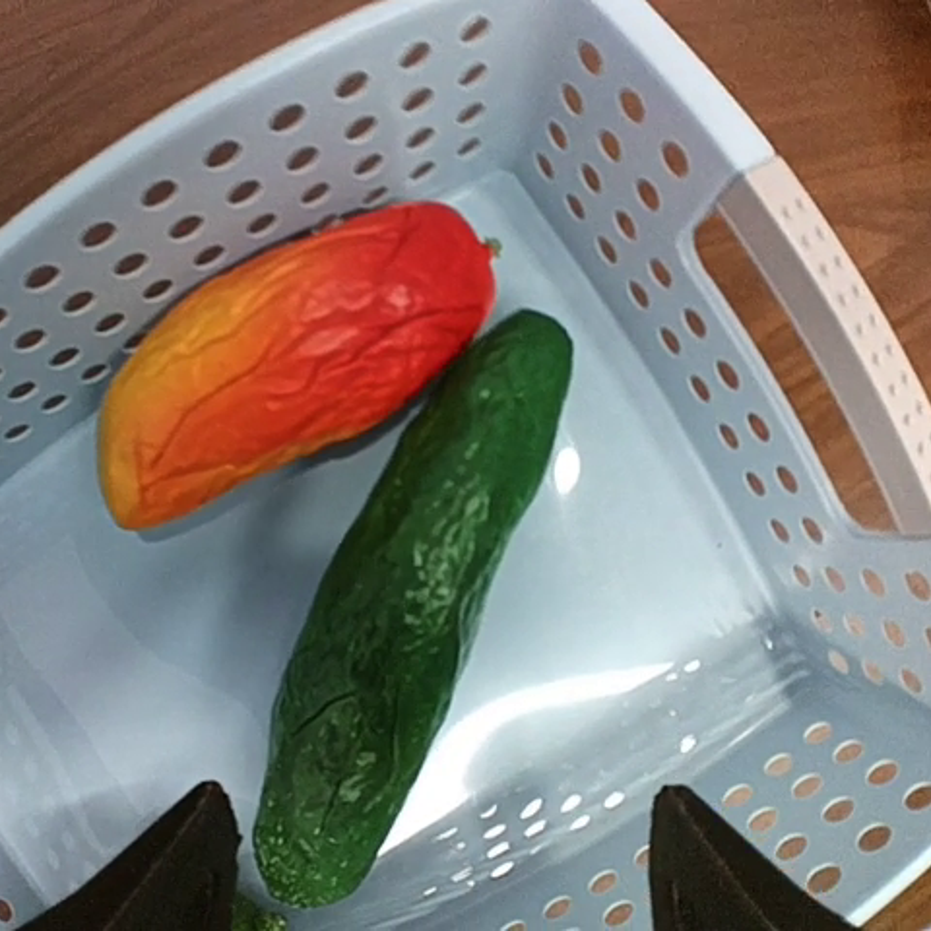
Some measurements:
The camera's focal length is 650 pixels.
If you spun the picture half a turn, which of the green cucumber or the red pepper seen at (303, 359) would sit lower in the frame?
A) the green cucumber
B) the red pepper
B) the red pepper
Suppose a robot drags the light-blue basket seen at (827, 328) a little to the right. Relative to the image, is that toward the centre or away from the centre?
A) away from the centre
B) toward the centre
A) away from the centre
If one sentence says the red pepper seen at (303, 359) is not left of centre and another says the red pepper seen at (303, 359) is not right of centre, which sentence is wrong, the first or the second?
A) the second
B) the first
B) the first
